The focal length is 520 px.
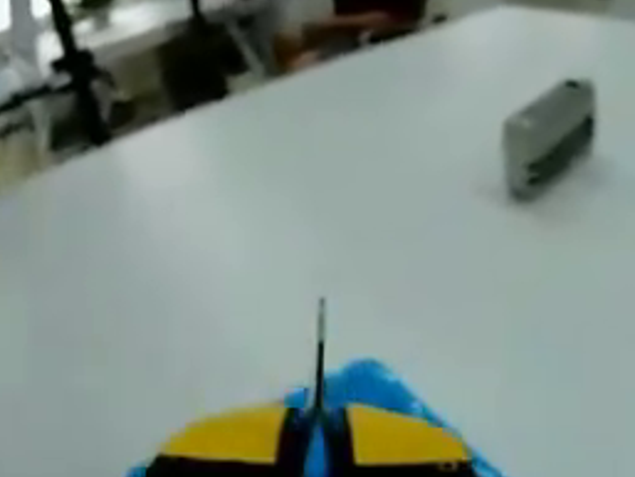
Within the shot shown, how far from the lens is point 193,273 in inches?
16.04

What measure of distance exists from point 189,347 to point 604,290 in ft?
0.89

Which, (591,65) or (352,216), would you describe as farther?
(591,65)

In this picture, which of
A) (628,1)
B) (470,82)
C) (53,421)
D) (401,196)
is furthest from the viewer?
(628,1)

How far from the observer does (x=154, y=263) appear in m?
0.43

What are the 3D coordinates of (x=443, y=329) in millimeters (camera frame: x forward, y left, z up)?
(310, -76, -57)

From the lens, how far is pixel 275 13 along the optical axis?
2.19 m

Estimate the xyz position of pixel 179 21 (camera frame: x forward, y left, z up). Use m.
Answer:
(1.933, 0.565, 0.865)

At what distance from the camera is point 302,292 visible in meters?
0.37

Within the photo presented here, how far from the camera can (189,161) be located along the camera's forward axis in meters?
0.60

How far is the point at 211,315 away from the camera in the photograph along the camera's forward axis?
0.36 metres

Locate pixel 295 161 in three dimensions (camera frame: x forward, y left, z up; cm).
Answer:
(55.0, 2.4, 8.1)

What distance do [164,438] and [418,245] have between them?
22.3 cm

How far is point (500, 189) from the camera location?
0.43 m

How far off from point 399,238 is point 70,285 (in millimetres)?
280

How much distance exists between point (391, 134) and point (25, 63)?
628 mm

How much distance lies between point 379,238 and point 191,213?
0.19 m

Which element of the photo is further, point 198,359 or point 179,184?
point 179,184

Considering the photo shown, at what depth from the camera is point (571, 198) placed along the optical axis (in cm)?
39.3

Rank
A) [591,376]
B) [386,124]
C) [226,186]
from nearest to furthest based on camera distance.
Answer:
[591,376] < [226,186] < [386,124]

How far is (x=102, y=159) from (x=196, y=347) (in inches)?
17.24

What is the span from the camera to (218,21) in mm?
2016

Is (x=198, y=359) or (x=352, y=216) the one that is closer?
(x=198, y=359)
